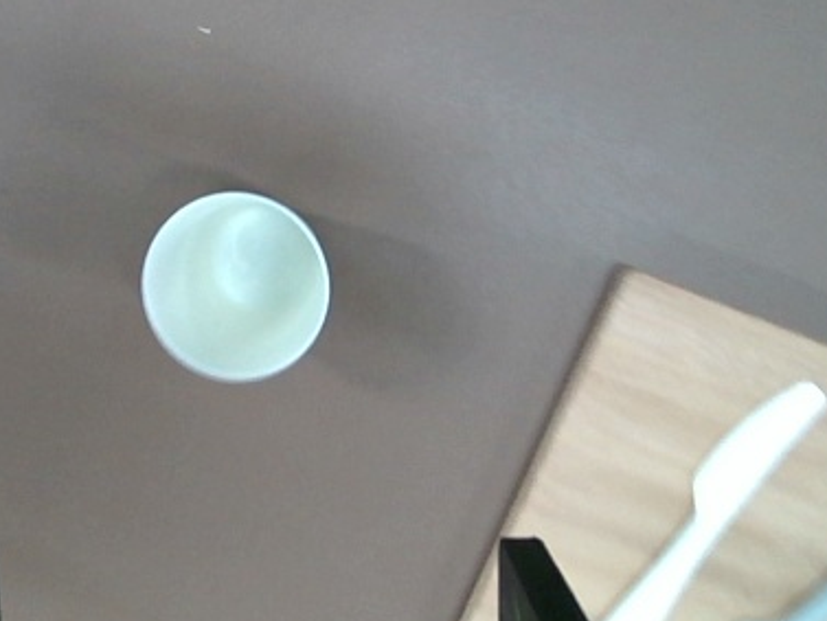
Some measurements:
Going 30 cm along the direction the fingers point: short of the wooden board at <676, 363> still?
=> No.
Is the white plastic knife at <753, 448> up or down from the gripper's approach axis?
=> Down.
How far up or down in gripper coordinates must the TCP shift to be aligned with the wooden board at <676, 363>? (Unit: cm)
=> Down: 2.1 cm.
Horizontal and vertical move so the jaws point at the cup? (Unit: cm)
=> Left: 1.8 cm / up: 0.9 cm.
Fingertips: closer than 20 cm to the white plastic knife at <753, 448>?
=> No.
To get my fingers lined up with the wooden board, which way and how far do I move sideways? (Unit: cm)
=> Right: 18.5 cm.
